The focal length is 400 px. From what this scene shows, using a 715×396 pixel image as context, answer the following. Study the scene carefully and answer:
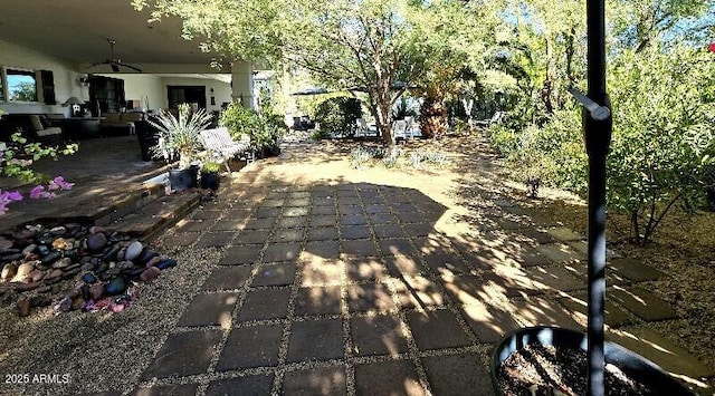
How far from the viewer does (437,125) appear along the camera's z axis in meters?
12.8

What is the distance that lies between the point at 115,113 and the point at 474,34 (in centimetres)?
1373

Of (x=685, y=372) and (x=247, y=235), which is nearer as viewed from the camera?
(x=685, y=372)

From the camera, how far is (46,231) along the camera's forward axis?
318cm

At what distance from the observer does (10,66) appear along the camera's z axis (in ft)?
34.2

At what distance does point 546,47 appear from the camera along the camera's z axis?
6.22 meters

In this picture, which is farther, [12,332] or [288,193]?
[288,193]

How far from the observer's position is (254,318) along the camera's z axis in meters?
2.21

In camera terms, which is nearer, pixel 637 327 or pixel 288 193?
pixel 637 327

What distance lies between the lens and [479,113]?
18.5 m

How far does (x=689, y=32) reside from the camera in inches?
256

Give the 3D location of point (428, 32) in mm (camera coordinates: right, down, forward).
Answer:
(1155, -2692, 6457)

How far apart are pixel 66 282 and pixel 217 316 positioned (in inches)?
49.9

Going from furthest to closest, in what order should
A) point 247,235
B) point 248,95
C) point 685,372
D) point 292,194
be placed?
point 248,95
point 292,194
point 247,235
point 685,372

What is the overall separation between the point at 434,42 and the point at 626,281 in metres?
5.19

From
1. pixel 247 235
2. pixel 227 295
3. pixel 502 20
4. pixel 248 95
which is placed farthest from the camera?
pixel 248 95

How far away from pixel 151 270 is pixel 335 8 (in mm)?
5033

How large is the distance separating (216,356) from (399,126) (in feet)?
33.8

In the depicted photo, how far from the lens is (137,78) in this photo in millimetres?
17609

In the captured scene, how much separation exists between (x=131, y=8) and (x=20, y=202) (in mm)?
4587

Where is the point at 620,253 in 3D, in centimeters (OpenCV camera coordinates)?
(202, 43, 304)

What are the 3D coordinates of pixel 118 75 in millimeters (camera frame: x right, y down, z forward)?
(-9755, -5026, 16219)

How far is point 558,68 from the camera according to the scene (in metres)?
6.30
